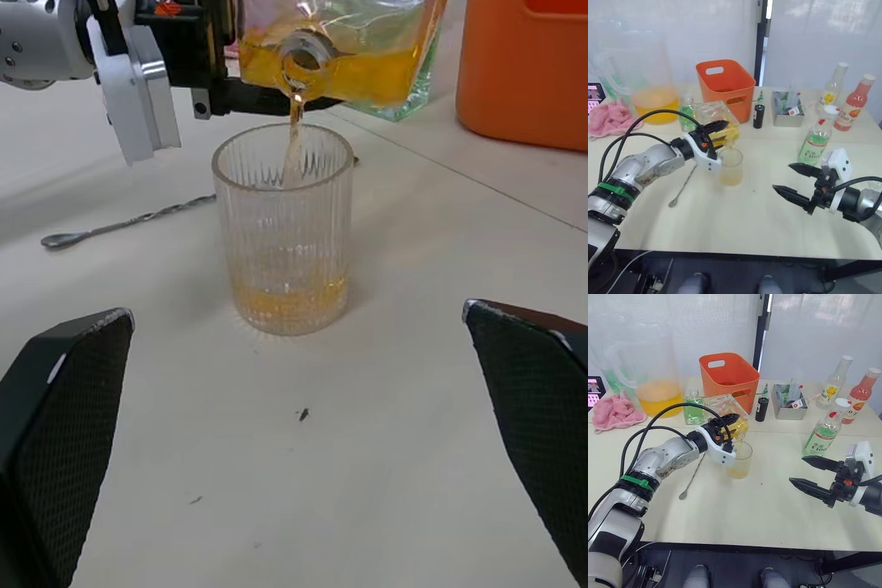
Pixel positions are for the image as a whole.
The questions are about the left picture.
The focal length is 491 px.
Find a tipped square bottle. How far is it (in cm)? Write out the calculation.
Position in the image: (343, 44)
Edge pixels: (239, 50), (428, 50)
Apparent span = 428 - 239 = 189 px
True span ≈ 9.0 cm
Depth = focal length * true span / apparent span = 491 * 9.0 / 189 = 23.4 cm
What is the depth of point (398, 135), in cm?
43.5
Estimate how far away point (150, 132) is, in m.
0.215
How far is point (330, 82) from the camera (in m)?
0.233
